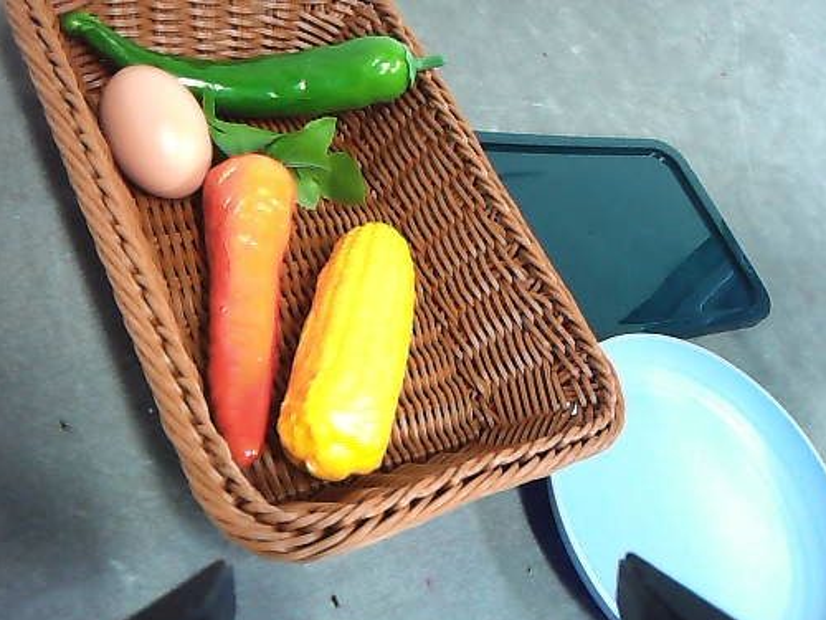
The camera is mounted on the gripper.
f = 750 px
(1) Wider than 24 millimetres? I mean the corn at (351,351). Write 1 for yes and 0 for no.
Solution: 1
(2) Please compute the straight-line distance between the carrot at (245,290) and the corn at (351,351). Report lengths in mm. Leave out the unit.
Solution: 53
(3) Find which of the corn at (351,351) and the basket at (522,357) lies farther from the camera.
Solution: basket
